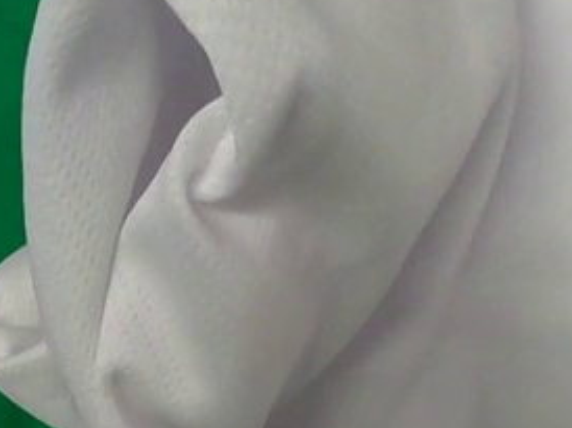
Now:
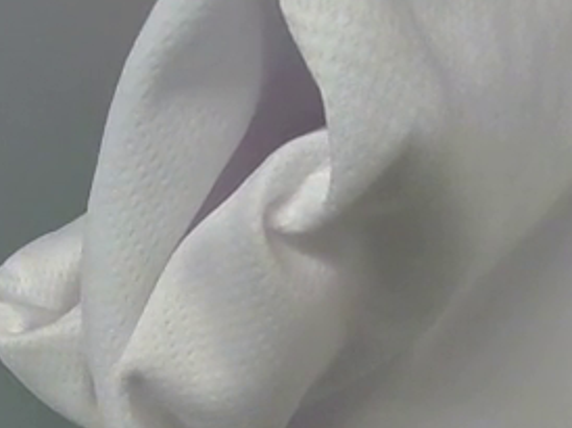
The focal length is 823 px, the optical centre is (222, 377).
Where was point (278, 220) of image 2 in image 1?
moved
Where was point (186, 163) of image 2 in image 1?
moved
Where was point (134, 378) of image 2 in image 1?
moved
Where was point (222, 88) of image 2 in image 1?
moved
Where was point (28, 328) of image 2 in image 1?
moved
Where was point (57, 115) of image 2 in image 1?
out of view
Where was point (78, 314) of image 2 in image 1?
moved
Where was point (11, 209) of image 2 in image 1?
out of view
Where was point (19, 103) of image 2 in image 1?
out of view
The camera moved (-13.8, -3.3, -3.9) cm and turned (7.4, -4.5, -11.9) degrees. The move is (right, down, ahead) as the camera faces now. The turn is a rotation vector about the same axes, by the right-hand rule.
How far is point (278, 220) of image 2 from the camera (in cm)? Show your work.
Match in image 1: it moved, so can't triangulate
Depth by eye ≈ 10.7 cm
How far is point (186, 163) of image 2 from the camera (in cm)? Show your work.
Match in image 1: it moved, so can't triangulate
Depth by eye ≈ 10.9 cm
